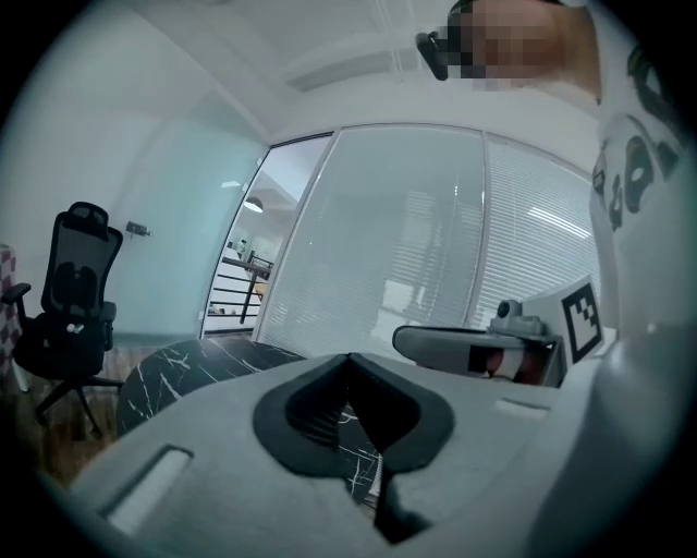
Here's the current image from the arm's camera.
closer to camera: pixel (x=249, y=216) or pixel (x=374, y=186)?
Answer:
Pixel (x=374, y=186)
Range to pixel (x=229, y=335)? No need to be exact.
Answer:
203cm
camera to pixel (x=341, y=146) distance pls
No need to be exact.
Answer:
116cm
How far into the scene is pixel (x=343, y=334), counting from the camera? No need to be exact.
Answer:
84cm
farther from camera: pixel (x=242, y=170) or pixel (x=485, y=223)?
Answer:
Pixel (x=242, y=170)
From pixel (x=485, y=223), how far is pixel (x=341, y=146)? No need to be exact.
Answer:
120cm
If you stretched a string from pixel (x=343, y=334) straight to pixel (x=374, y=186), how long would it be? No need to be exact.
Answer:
90cm
